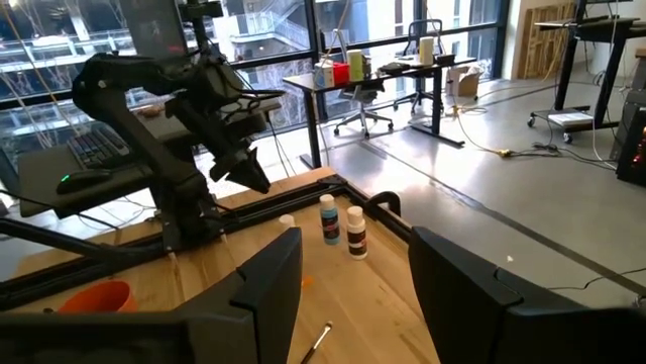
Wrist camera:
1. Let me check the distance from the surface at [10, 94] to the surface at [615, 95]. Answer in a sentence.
The vector from the surface at [10, 94] to the surface at [615, 95] has a length of 5.70 metres.
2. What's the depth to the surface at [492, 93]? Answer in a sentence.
By my estimate, the surface at [492, 93] is 4.52 metres from the camera.
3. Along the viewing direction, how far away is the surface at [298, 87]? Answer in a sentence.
The surface at [298, 87] lies at roughly 2.64 metres from the camera.
